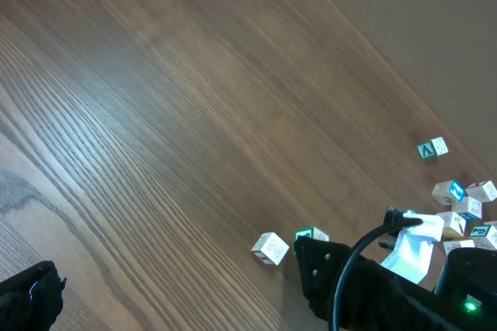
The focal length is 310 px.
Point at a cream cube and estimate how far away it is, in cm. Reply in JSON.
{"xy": [269, 248], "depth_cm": 37.7}
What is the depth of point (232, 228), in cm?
40.2
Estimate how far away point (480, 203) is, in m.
0.520
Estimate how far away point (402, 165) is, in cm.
52.8
